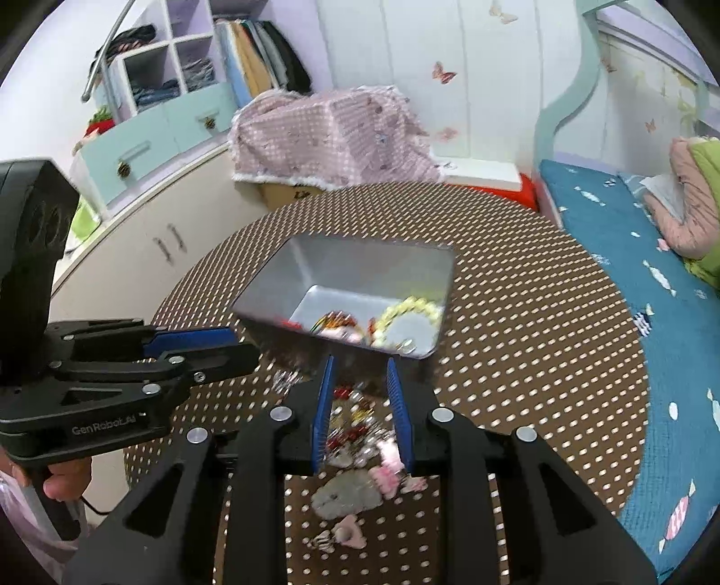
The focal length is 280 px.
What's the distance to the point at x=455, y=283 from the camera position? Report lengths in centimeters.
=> 25.8 cm
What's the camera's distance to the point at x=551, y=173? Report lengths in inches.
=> 39.5 in
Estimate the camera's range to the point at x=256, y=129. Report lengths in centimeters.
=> 89.9 cm
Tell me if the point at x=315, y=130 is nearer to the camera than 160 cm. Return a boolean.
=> true
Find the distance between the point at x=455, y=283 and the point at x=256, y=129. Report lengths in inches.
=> 40.4 in
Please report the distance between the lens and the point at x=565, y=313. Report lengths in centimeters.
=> 20.4 cm
